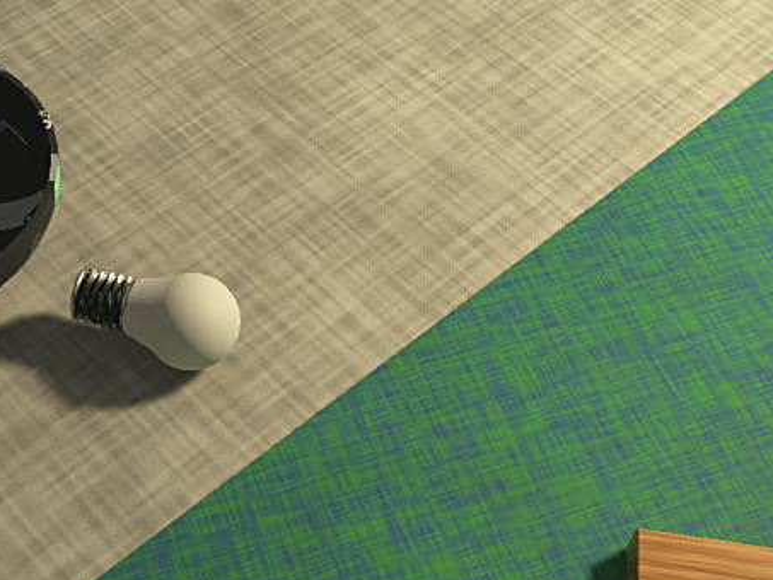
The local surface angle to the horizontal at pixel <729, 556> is 0 degrees.
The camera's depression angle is 53 degrees.
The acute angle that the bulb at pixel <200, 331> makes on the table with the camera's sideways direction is 14 degrees.
